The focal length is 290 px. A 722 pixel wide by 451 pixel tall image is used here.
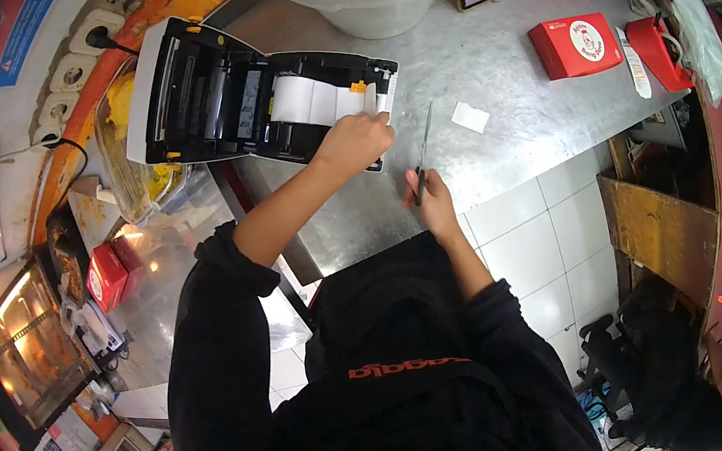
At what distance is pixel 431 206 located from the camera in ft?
1.231

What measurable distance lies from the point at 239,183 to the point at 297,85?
0.786ft

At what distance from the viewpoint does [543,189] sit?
1133 millimetres

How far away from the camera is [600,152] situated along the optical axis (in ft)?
3.338

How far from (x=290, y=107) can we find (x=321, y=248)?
0.886 feet

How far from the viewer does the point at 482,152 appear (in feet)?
1.522

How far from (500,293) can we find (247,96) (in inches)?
19.29

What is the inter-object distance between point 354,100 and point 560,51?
372 mm

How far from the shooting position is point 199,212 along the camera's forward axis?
201.1 centimetres

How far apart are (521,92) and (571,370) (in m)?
2.150

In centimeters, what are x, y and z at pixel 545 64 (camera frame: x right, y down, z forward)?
(33.9, -30.5, 39.5)

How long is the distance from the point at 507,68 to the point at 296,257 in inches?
20.96

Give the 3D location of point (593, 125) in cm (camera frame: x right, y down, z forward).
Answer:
(46.0, -20.1, 40.9)

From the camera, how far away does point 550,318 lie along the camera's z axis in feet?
4.492

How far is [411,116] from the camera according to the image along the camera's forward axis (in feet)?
1.526

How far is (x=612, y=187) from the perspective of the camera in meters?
0.969

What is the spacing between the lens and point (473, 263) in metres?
0.366

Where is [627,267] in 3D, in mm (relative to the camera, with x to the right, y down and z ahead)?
(1458, 239, 1067)
